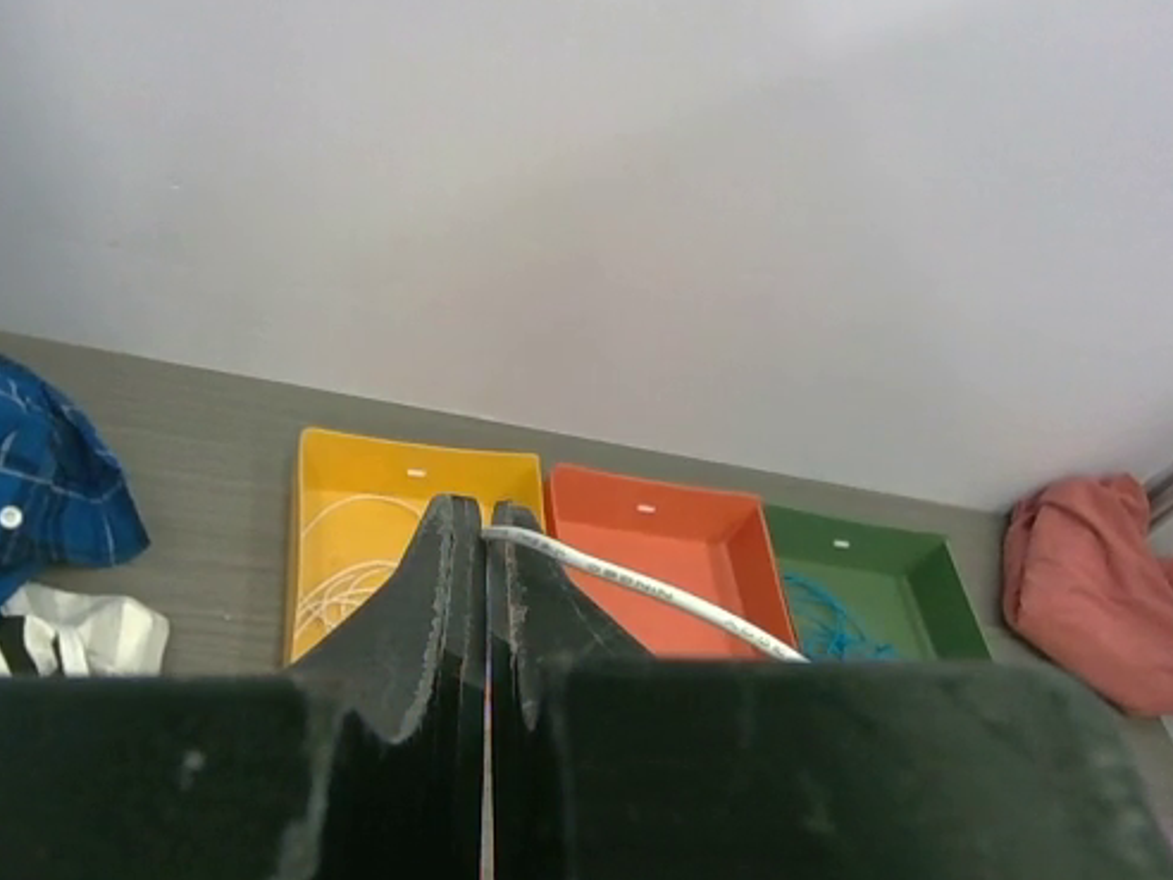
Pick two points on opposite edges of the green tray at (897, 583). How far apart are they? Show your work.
Physical size ≈ 9.4 cm
Edges: (868, 635), (887, 527)
Apparent size = √((887 − 868)² + (635 − 527)²) = 110 px
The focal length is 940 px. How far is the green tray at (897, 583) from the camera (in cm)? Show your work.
Distance from the camera = focal length × physical size / apparent size = 940 × 9.4 / 110 = 80.3 cm
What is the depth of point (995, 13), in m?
0.574
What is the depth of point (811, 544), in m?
0.810
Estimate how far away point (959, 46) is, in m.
0.589
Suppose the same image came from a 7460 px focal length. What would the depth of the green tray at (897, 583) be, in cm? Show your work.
Distance from the camera = focal length × physical size / apparent size = 7460 × 9.4 / 110 = 637.5 cm
